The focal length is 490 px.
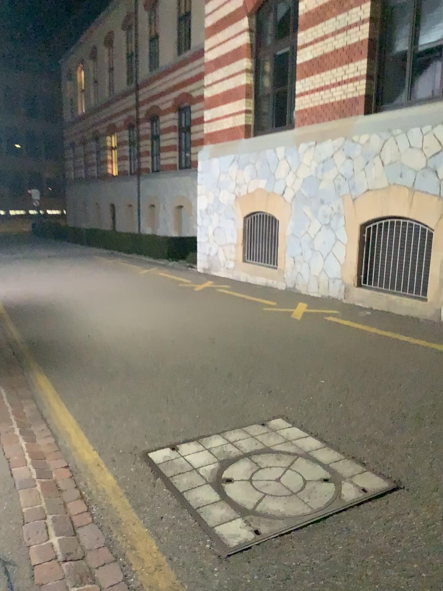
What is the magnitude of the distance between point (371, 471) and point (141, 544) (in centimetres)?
137

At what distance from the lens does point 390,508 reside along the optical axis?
8.16 feet

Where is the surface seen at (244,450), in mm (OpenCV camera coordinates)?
(150, 1007, 3062)

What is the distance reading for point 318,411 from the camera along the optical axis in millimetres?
3689

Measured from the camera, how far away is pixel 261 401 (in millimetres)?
3891

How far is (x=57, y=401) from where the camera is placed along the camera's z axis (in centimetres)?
394

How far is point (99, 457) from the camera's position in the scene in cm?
304

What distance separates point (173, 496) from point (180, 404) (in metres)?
1.30

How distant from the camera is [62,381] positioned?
4398mm

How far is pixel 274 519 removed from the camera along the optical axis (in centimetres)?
238

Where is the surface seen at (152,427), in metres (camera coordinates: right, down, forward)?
(-0.48, 0.98, 3.46)

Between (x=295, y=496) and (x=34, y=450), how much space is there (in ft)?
5.42

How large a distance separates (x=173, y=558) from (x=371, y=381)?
2.65 meters

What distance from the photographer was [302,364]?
4758 millimetres

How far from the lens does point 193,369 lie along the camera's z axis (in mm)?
4676

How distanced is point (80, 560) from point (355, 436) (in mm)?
1897

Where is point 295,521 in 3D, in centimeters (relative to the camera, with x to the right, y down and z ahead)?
(36, 112, 237)
